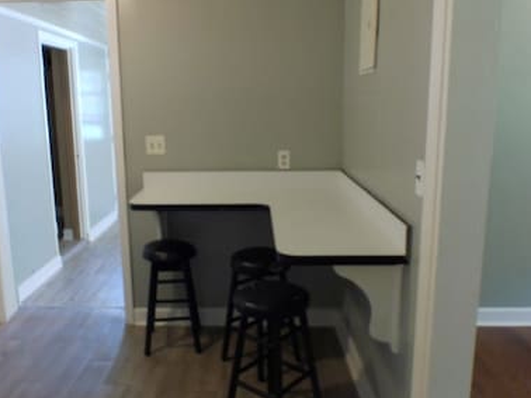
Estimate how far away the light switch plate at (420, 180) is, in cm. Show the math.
Edges: (420, 159), (419, 196)
Actual span ≈ 11.8 cm
Span in pixels = √((420 − 419)² + (196 − 159)²) = 37 px
Focal length ≈ 480 px
Depth = focal length × actual span ÷ span in pixels = 480 × 11.8 ÷ 37 = 153.1 cm
